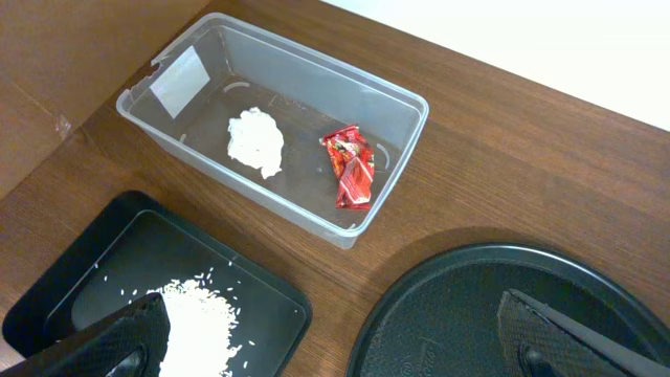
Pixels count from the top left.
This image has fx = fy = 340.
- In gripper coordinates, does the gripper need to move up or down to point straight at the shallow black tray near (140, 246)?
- Down.
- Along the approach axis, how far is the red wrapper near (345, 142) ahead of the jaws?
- 343 millimetres.
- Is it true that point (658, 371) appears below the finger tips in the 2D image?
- Yes.
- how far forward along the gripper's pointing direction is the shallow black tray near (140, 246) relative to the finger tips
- 259 millimetres.
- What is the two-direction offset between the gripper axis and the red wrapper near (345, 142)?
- Right by 12 millimetres, down by 65 millimetres.
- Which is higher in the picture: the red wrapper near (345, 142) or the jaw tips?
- The red wrapper near (345, 142).
